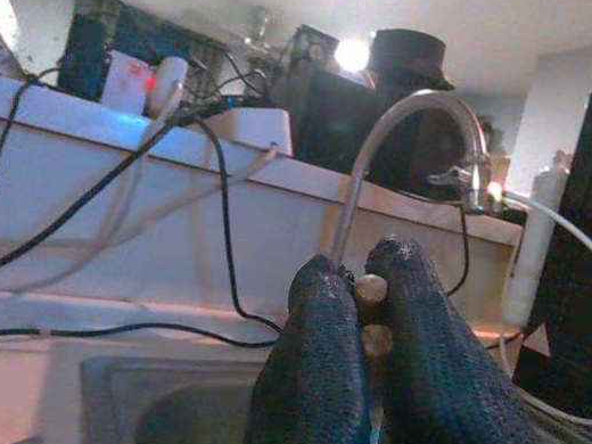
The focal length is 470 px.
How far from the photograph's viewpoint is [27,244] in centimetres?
39.9

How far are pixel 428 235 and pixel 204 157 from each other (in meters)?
0.359

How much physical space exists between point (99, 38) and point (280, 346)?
53.0 cm

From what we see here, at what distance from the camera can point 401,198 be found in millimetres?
619

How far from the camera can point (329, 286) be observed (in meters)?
0.082

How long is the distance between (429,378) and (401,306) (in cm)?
1.8

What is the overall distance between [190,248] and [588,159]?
52.2 centimetres

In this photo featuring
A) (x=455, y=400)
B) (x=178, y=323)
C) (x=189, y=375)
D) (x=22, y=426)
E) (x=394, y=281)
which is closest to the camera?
(x=455, y=400)

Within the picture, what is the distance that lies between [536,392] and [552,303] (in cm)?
12.4

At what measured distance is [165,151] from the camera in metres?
0.490

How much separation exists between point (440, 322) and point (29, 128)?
468mm

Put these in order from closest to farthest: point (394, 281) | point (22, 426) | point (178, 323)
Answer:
1. point (394, 281)
2. point (22, 426)
3. point (178, 323)

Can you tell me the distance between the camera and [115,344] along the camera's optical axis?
484mm

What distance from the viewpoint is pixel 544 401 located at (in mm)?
577

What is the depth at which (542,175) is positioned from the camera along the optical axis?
2.126 feet

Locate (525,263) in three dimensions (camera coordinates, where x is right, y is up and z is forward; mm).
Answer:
(338, -61, 648)

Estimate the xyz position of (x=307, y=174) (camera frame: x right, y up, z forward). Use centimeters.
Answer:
(1.5, 5.7, 56.6)

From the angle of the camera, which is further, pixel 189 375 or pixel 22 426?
pixel 189 375

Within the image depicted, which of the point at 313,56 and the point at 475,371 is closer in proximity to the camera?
the point at 475,371

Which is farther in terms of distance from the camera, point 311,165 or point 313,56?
point 313,56

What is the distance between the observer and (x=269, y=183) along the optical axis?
0.550 metres

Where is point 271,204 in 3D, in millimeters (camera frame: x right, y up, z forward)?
(-29, 21, 566)

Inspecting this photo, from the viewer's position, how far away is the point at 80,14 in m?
0.499
